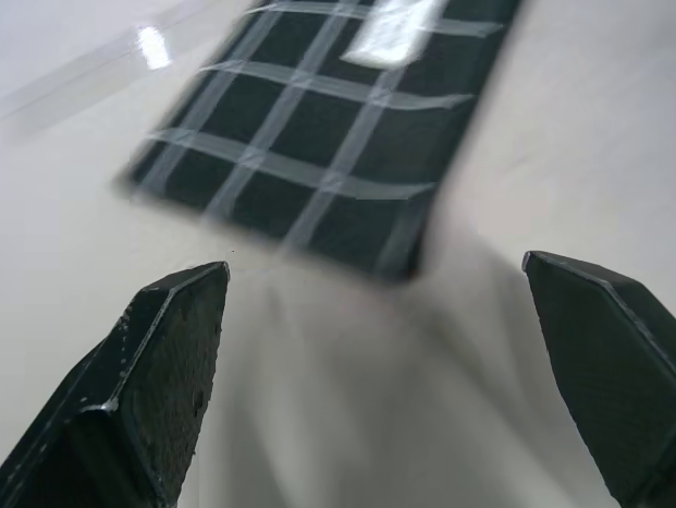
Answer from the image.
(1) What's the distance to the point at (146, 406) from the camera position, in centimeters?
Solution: 6.1 cm
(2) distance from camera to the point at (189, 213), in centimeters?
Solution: 14.8 cm
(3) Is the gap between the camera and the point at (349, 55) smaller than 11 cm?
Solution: No
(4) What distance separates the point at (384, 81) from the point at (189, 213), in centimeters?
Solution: 8.4 cm
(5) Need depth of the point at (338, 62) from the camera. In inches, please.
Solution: 6.5 in
